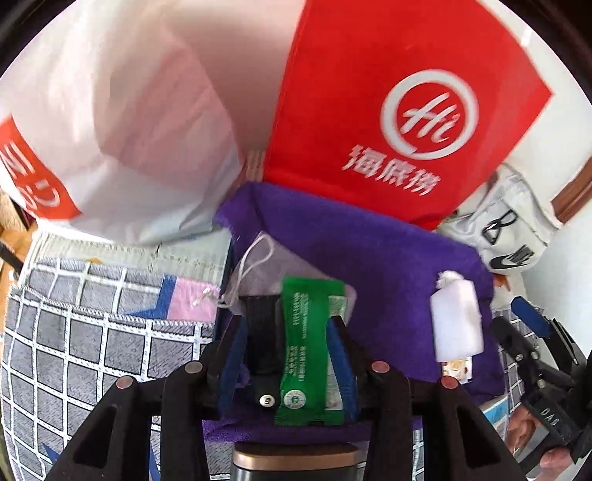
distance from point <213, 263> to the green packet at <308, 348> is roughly eleven centimetres
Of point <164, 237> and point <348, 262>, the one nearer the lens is point <164, 237>.
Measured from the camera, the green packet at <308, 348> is seventeen centimetres away.
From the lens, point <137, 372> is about thirteen centimetres away.
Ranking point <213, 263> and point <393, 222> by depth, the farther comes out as point <393, 222>.
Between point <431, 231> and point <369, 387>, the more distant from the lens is point <431, 231>.
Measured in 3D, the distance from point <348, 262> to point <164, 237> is eighteen centimetres.
